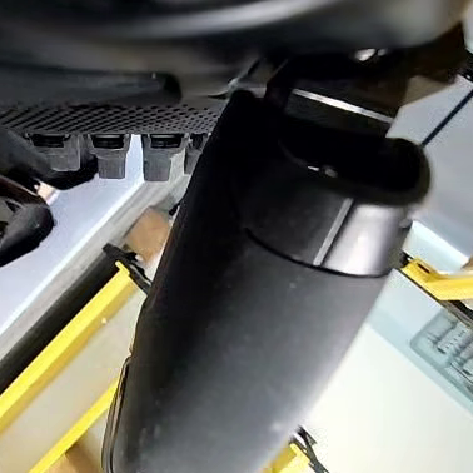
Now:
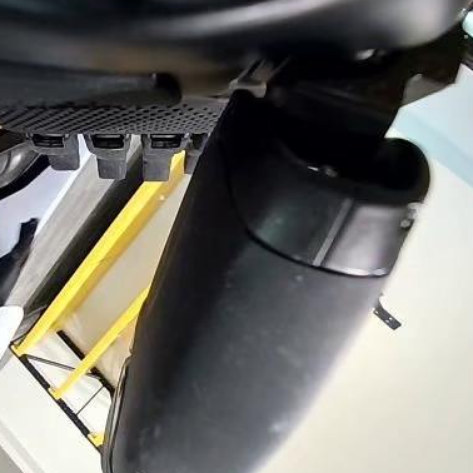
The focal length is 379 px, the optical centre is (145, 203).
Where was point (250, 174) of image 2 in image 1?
on the gripper
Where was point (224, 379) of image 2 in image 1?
on the gripper
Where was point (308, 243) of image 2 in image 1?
on the gripper
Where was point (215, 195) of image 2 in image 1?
on the gripper
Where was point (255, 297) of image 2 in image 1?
on the gripper
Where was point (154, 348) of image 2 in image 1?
on the gripper
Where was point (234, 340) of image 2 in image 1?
on the gripper
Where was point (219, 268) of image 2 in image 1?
on the gripper
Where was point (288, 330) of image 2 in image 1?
on the gripper
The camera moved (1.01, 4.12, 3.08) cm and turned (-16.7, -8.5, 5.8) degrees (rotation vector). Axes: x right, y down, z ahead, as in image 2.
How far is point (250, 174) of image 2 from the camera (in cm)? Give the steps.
Same point in image 1: it moves with the camera, so can't triangulate
Estimated depth ≈ 6.1 cm
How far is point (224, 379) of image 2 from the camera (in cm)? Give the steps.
Same point in image 1: it moves with the camera, so can't triangulate
Estimated depth ≈ 7.7 cm
